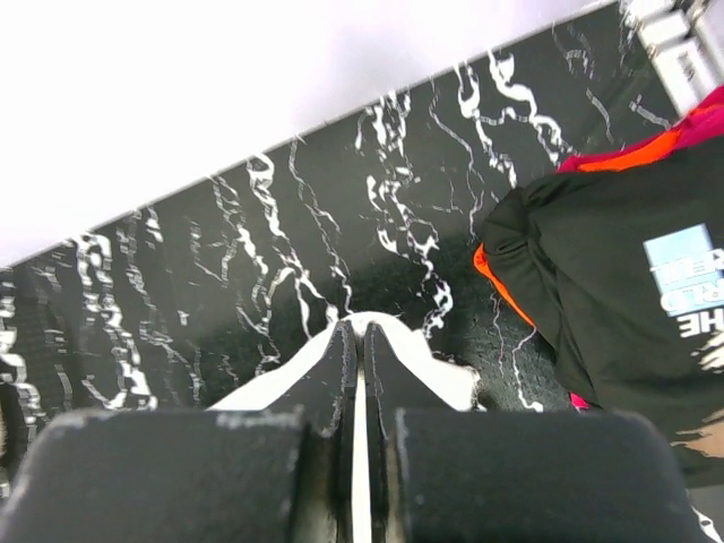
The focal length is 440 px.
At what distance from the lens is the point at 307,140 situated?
0.447m

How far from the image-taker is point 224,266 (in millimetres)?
452

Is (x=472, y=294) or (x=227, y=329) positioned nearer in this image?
(x=472, y=294)

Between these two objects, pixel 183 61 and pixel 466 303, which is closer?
pixel 183 61

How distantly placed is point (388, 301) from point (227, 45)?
24.4 centimetres

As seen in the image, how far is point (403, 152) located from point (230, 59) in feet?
0.581

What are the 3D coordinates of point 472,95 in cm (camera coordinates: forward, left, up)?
(41.8, -10.0, 17.2)

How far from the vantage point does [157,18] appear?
262mm

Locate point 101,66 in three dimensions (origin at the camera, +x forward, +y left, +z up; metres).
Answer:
(0.282, 0.171, 0.135)

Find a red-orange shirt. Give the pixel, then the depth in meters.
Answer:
[679,136], 0.361 meters

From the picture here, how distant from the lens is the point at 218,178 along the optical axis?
18.22 inches

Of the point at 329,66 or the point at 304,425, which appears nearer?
the point at 304,425

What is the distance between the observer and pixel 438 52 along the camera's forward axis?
0.395m

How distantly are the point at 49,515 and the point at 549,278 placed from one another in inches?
12.33

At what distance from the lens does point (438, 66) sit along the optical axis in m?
0.416

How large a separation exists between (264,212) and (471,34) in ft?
0.829

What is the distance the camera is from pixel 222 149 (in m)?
0.429

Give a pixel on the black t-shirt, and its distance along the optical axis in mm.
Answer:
(611, 294), 276 mm

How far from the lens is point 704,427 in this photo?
0.266m
